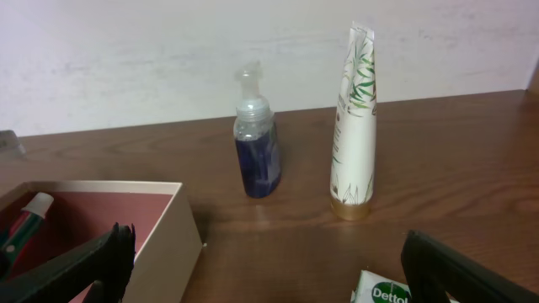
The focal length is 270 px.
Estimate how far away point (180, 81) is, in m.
0.560
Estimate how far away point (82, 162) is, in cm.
50.6
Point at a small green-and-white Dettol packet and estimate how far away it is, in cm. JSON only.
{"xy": [379, 289], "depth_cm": 21.6}
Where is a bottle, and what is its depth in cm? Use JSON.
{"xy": [255, 131], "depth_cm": 32.6}
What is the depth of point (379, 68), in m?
0.551
